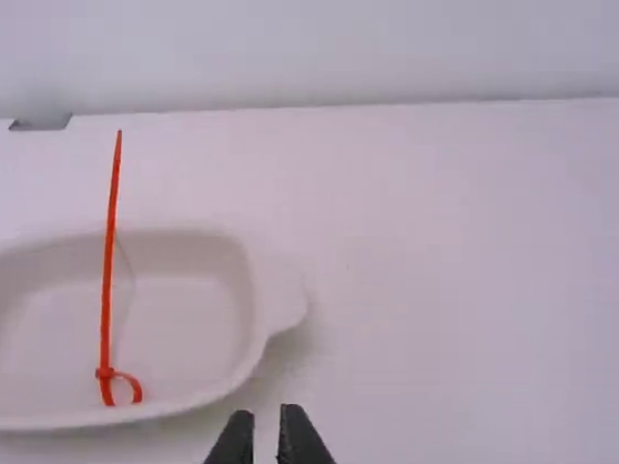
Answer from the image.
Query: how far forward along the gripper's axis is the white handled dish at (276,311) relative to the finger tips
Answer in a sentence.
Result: The approach-axis offset between the TCP and the white handled dish at (276,311) is 14.6 cm.
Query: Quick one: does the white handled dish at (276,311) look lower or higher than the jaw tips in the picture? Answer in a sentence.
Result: The white handled dish at (276,311) is higher in the picture.
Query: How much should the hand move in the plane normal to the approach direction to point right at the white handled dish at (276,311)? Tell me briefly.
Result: You'd move 0.5 cm to the right and 5.7 cm down.
